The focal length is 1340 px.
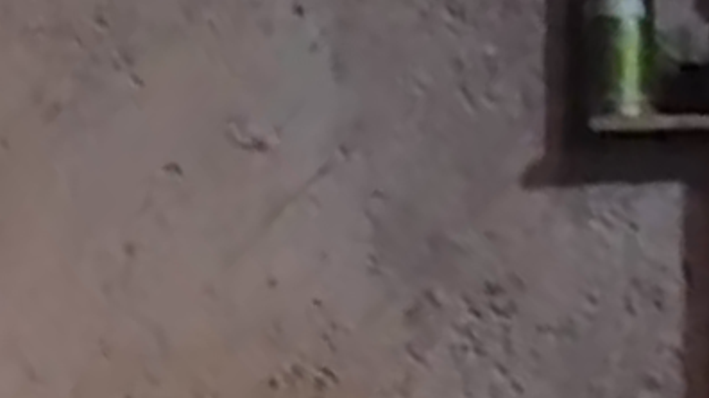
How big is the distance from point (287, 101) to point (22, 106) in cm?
27.0

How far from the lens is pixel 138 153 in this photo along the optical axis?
1.326 metres

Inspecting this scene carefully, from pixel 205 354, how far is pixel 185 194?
0.161 m

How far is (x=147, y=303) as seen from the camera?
133.8 centimetres

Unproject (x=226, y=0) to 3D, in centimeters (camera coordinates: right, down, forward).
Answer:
(-12.4, -19.2, 129.5)

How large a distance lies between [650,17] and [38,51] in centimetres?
58.9

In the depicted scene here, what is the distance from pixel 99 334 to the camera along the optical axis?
134.9cm

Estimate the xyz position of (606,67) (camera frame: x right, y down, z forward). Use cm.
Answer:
(22.6, -11.9, 122.0)

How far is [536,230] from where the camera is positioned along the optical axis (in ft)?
4.274

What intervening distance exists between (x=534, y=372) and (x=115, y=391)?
0.419m

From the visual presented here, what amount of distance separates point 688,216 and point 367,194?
301mm

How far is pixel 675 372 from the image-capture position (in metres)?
1.324

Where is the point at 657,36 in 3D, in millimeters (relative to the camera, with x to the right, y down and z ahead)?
(274, -147, 1225)

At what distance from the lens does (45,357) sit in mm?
1358

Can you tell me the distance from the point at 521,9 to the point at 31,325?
58.1 centimetres

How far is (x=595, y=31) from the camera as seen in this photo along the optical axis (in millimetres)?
1215

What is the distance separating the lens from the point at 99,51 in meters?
1.318

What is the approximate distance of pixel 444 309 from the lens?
1.320m
